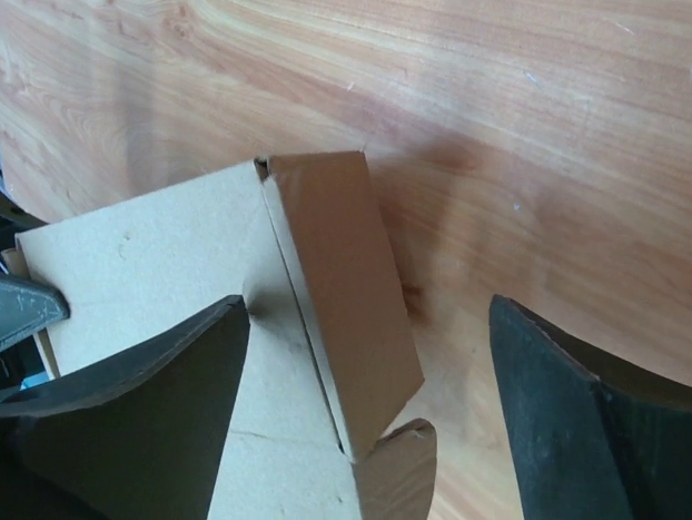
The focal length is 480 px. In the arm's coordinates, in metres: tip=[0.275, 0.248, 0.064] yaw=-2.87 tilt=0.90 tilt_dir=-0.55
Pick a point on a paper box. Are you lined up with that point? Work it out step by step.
Paper box: at (266, 231)
Where the gripper would land if lowered straight down: (348, 307)
Error right in the image ≈ -0.015 m
Error up in the image ≈ 0.026 m
Image right, in the arm's axes = (cos(yaw), sin(yaw)) = (cos(-2.87), sin(-2.87)) = (-0.963, -0.268)
Image up, in the arm's axes = (-sin(yaw), cos(yaw)) = (0.268, -0.963)
Move = error right × image right + error up × image up = -0.015 × (-0.963, -0.268) + 0.026 × (0.268, -0.963) = (0.021, -0.021) m
Target = tip + move = (0.275, 0.248) + (0.021, -0.021) = (0.296, 0.227) m
Distance to move = √(0.021² + (-0.021)²) = 0.030 m
Lined up (within 0.02 m)? 0.030 ≥ 0.02, so no
